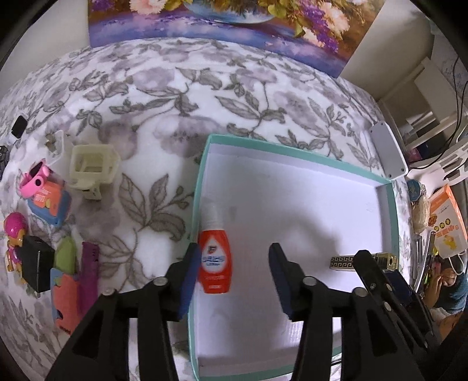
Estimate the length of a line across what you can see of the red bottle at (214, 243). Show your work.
True span ≈ 7.3 cm
Edges: (214, 204), (215, 293)
Span in pixels = √((215 - 214)² + (293 - 204)²) = 89 px
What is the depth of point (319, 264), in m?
0.174
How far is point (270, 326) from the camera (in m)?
0.147
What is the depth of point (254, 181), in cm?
18.1
